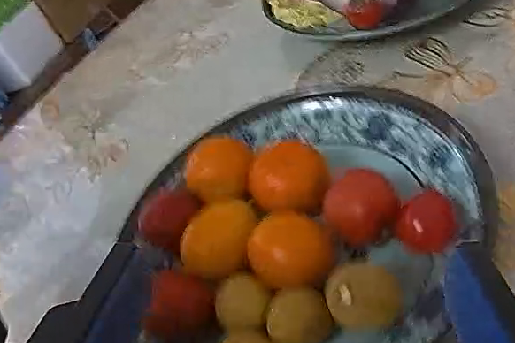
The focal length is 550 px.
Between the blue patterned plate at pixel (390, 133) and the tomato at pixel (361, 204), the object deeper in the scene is the blue patterned plate.
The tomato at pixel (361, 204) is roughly 3 cm across.
